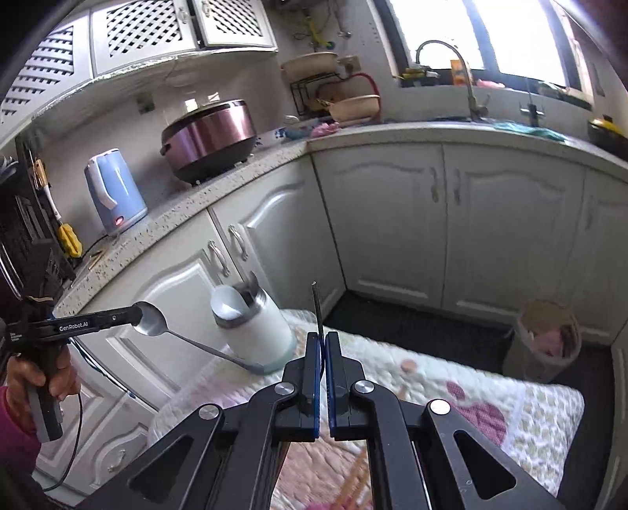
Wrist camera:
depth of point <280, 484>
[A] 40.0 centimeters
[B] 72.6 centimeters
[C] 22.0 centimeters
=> C
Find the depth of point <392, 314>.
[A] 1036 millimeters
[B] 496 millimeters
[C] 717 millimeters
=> A
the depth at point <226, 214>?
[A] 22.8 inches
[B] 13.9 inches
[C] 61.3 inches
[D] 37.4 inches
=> A
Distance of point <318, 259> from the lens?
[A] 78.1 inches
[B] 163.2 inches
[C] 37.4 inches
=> C
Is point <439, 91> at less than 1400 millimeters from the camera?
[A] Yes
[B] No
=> A
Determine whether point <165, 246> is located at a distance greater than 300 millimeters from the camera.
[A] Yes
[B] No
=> A
